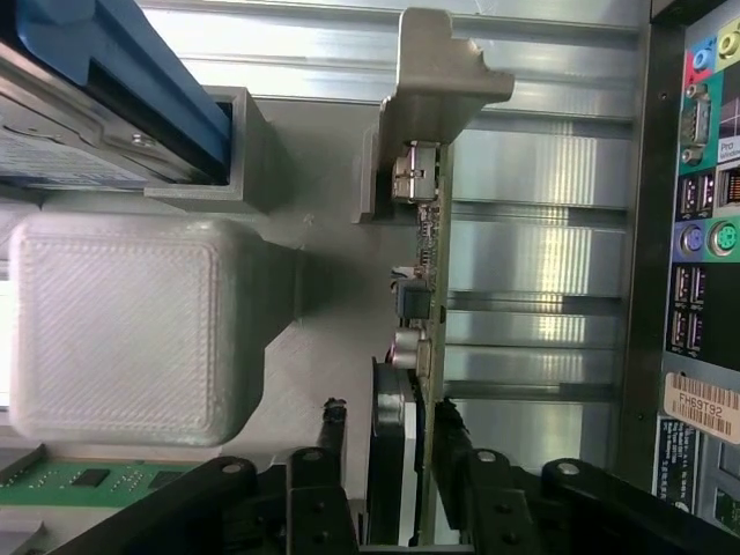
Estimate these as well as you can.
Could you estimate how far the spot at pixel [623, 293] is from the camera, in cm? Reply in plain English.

The range from the camera to the spot at pixel [623, 293] is 19.7 cm.

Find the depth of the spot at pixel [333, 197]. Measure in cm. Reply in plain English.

The spot at pixel [333, 197] appears at a camera distance of 19.2 cm.

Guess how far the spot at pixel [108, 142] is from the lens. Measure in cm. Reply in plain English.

The distance from the camera to the spot at pixel [108, 142] comes out to 10.7 cm.

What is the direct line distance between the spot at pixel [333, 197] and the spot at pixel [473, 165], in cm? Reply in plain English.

The 3D distance between the spot at pixel [333, 197] and the spot at pixel [473, 165] comes to 6.3 cm.

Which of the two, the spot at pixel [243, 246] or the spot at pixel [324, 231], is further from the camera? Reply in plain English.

For the spot at pixel [243, 246] versus the spot at pixel [324, 231], the deeper object is the spot at pixel [324, 231].

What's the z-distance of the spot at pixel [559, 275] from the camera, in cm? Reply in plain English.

The estimated depth of the spot at pixel [559, 275] from the camera is 20.3 cm.

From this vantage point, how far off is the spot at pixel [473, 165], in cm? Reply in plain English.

Seen from the camera, the spot at pixel [473, 165] lies at a depth of 20.0 cm.

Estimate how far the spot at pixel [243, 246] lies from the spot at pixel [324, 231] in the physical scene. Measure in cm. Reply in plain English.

The segment joining the spot at pixel [324, 231] and the spot at pixel [243, 246] has a length of 13.6 cm.

